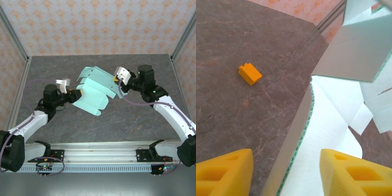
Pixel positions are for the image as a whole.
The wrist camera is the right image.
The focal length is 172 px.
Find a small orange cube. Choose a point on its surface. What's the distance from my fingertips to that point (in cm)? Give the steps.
Where the fingertips would meet: pixel (286, 156), depth ≈ 9.4 cm
Small orange cube: pixel (250, 73), depth ≈ 34.4 cm
Forward = object depth - fingertip depth = 34.4 - 9.4 = 25.0 cm
Right of the fingertips ≈ -6.9 cm
Down from the fingertips ≈ -7.3 cm
Straight-line distance = √(forward² + right² + down²) = √(25.0² + (-6.9)² + (-7.3)²) = 26.9 cm
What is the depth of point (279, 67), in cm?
44.7
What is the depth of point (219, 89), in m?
0.298
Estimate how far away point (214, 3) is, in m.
0.420
